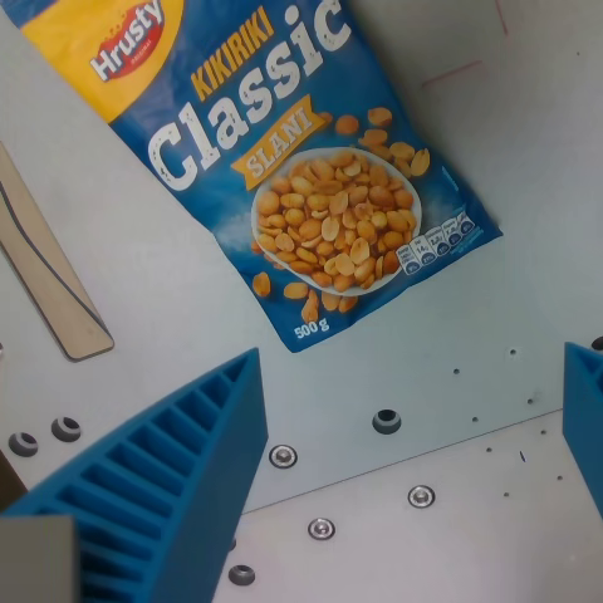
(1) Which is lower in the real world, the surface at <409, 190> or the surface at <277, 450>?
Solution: The surface at <277, 450> is lower.
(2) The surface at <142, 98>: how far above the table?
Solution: It's 1.2 inches up.
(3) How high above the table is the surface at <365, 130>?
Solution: It's 1.6 inches up.
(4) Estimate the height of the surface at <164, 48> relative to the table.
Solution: Its height is 1.3 inches.
